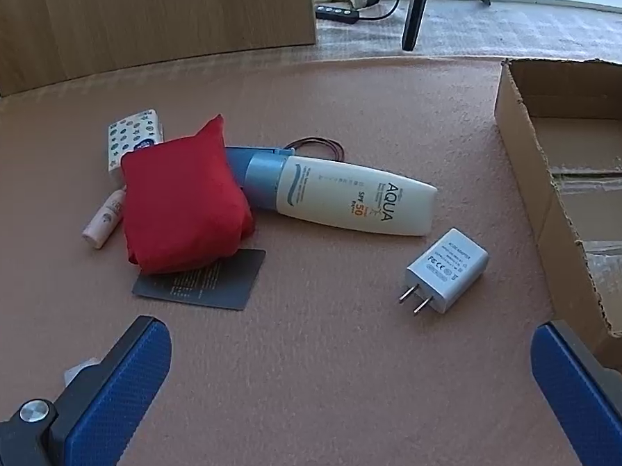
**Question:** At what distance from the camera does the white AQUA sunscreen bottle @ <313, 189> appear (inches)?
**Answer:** ~12.3in

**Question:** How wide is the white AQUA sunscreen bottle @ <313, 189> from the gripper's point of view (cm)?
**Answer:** ~4.7cm

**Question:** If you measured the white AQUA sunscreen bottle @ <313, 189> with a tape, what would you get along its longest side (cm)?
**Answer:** ~15.1cm

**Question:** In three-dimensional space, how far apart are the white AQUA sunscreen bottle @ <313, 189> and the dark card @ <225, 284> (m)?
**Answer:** ~0.094m

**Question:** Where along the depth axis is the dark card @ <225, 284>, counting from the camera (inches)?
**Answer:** ~11.6in

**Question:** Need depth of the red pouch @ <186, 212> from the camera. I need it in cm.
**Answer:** ~29.2cm

